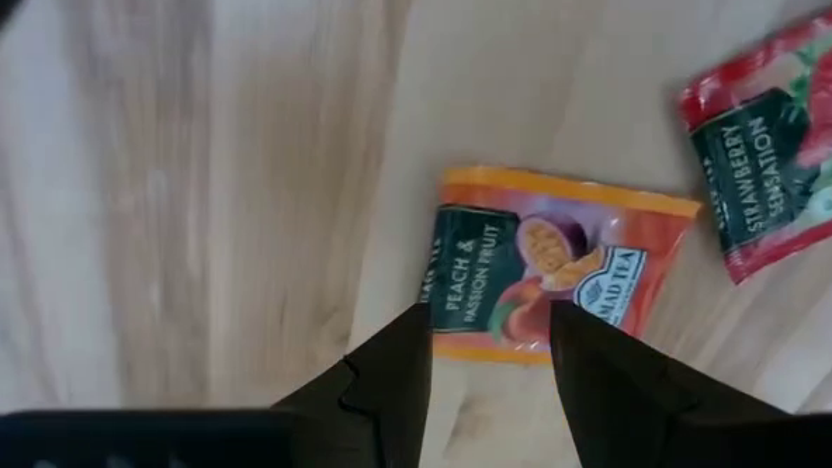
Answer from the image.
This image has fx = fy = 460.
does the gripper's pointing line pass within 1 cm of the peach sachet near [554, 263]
no

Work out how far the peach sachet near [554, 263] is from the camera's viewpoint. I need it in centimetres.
14.3 cm

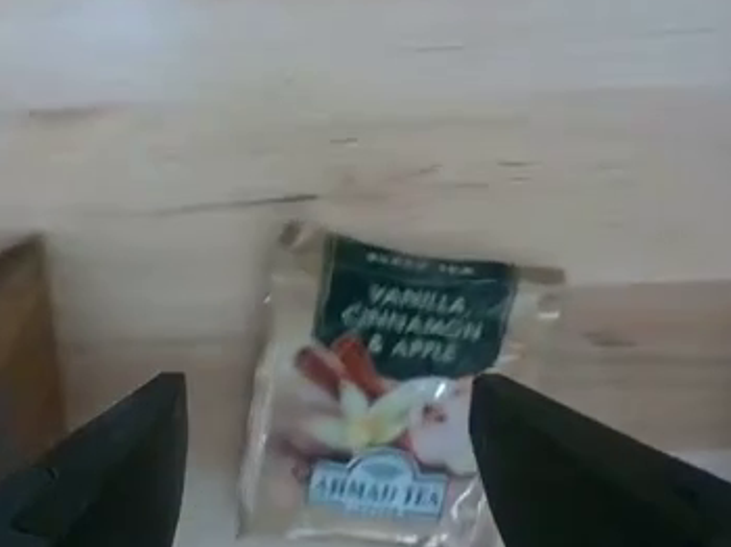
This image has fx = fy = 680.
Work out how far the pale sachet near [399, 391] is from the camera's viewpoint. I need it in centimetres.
15.7 cm

